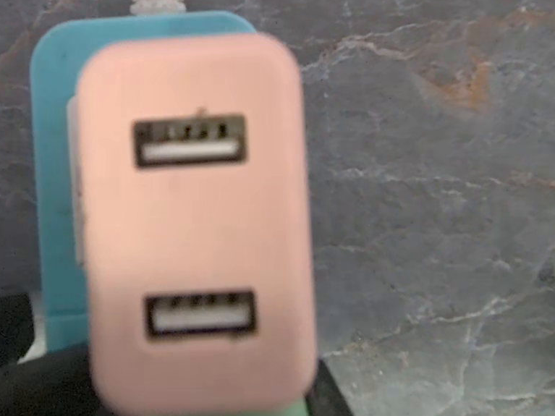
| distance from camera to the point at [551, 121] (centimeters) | 13.7 |
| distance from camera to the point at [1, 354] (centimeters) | 11.2 |
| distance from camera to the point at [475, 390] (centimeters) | 14.7 |
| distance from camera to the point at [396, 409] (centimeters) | 14.6 |
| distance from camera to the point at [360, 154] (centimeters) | 13.3 |
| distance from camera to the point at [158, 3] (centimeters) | 10.6 |
